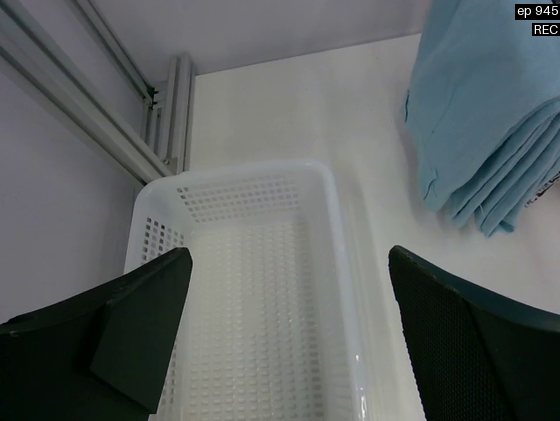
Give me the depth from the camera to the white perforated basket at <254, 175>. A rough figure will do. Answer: 45 cm
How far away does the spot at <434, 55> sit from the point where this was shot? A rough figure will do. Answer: 35 cm
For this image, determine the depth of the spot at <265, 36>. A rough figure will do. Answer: 65 cm
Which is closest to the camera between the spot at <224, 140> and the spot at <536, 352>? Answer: the spot at <536, 352>
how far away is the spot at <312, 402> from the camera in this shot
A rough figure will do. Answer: 41 cm
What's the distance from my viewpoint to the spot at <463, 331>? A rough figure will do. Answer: 8 cm
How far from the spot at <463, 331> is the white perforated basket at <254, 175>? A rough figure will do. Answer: 39 cm
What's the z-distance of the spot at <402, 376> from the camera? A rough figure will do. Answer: 41 cm
